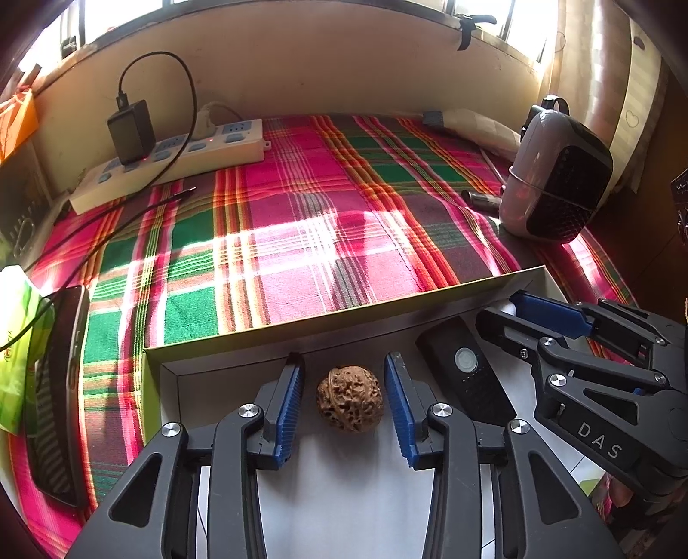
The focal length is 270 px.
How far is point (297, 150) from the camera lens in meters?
0.261

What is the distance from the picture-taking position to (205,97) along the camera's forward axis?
250mm

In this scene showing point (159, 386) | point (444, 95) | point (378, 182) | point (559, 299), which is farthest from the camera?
point (444, 95)

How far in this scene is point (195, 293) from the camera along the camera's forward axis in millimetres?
147

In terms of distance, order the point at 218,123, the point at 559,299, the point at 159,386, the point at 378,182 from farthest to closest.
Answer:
the point at 218,123, the point at 378,182, the point at 559,299, the point at 159,386

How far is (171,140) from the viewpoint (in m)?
0.225

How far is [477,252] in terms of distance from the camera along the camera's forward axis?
195 mm

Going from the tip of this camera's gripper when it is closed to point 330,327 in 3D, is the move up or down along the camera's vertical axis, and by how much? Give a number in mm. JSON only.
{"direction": "up", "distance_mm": 19}

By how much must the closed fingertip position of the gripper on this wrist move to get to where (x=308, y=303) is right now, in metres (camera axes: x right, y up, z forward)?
(-0.020, 0.028, 0.021)

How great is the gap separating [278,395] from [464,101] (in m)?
0.524

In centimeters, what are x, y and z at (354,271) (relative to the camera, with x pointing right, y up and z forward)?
(0.7, 1.3, 16.9)

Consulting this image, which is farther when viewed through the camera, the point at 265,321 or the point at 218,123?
the point at 218,123

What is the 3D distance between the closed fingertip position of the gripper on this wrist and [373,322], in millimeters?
25

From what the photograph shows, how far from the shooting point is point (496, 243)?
0.207 m

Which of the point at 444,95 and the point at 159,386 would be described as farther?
the point at 444,95

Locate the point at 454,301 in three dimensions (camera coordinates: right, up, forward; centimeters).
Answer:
(6.0, -0.5, 13.6)

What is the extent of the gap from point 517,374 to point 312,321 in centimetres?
13.2

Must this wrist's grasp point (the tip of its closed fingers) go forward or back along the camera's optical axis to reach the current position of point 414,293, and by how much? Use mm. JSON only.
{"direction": "forward", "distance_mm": 34}

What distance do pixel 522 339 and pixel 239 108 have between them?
0.406m

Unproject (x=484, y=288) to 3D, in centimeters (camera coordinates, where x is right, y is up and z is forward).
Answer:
(8.0, 0.2, 13.7)

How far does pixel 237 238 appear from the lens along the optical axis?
175mm

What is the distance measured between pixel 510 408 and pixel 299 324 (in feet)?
0.362

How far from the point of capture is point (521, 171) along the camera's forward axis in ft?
0.552

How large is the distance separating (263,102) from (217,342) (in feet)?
1.153

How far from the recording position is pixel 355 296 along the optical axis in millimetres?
158

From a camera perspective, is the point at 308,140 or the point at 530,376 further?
the point at 308,140

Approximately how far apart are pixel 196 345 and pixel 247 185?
0.550 ft
